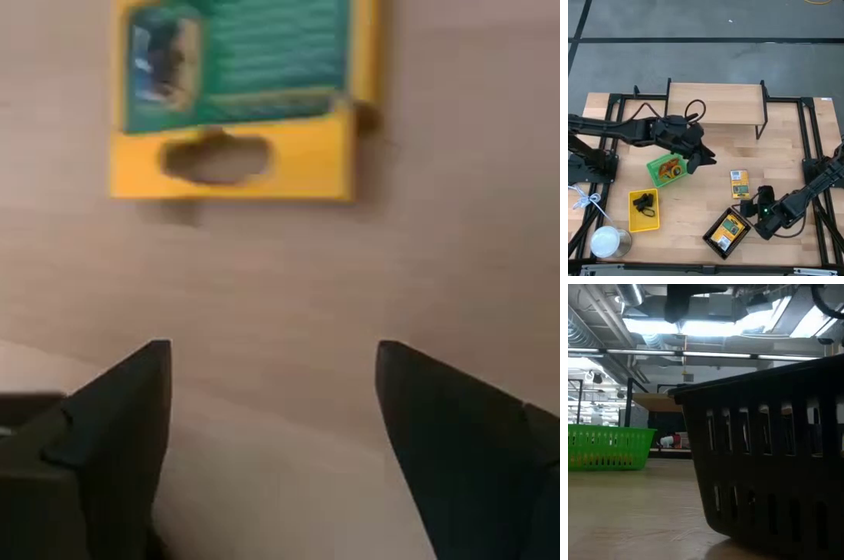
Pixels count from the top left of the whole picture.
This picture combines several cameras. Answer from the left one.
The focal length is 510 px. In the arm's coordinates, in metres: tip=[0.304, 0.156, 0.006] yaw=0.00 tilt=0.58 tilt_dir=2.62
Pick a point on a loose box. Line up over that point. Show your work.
Loose box: pixel (238, 97)
Going straight down, the gripper lands at: (312, 345)
Gap right in the picture ≈ -0.015 m
Gap up in the picture ≈ 0.060 m
Picture right, in the arm's axes = (cos(yaw), sin(yaw)) = (cos(0.00), sin(0.00)) = (1.000, 0.000)
Picture up, in the arm's axes = (-sin(yaw), cos(yaw)) = (0.000, 1.000)
Move = gap right * picture right + gap up * picture up = -0.015 * (1.000, 0.000) + 0.060 * (0.000, 1.000) = (-0.015, 0.060) m
Target = tip + move = (0.304, 0.156) + (-0.015, 0.060) = (0.289, 0.216) m
Distance to move = sqrt((-0.015)^2 + 0.060^2) = 0.062 m
Lined up already (within 0.02 m)? 0.062 >= 0.02, so no
